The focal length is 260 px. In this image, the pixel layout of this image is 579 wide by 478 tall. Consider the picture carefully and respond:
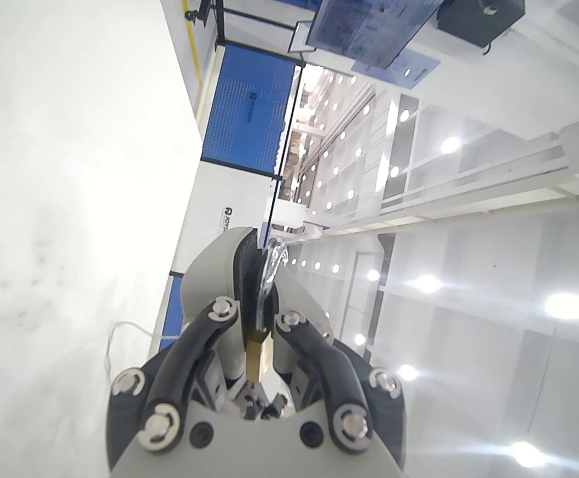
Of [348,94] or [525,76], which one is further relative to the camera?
[348,94]

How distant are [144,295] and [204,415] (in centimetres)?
46.5

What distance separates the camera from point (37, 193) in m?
0.158

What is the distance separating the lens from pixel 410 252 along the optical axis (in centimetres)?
474.9

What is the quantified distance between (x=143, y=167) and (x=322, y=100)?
6043 millimetres

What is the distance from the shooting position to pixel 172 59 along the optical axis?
331 millimetres

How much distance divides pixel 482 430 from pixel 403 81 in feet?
14.706

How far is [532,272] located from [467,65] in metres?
2.631

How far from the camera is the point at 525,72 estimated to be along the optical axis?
8.974ft

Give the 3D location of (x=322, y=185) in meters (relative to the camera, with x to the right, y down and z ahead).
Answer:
(0.793, -1.293, 6.526)

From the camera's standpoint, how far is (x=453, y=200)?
406.9 centimetres

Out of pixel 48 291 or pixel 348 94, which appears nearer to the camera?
pixel 48 291

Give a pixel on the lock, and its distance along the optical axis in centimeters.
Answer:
[257, 360], 11.2 centimeters

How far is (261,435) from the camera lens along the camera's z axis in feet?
0.187

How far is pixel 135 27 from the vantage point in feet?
0.756

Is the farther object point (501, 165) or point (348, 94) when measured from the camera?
point (348, 94)

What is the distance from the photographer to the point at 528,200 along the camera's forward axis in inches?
144.76

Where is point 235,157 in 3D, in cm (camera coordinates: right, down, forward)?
(-64.9, -96.6, 311.9)
